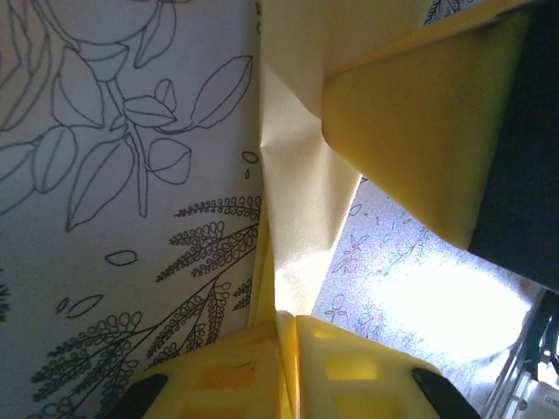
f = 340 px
Camera-wise, the paper located at (301, 218) or the surface at (385, 210), which is closer? the paper located at (301, 218)
Let me know the depth of the surface at (303, 115). 8.3 centimeters
How much is the distance from the surface at (153, 120) to the paper located at (301, 218)? 4.4 centimeters
Is the camera more than 10 centimeters away from the surface at (357, 381)? (Y/N) N
Tell me how far into the scene the surface at (249, 148) sits, measured from the camera. 7.9 centimeters
How far is the surface at (357, 381) to the surface at (303, 115)? 5.9 centimeters
How far would I have to move to get from the surface at (194, 13) to the surface at (249, 148) in a straight line? 2.9 centimeters
What's the depth to the surface at (121, 188)? 6.2 centimeters
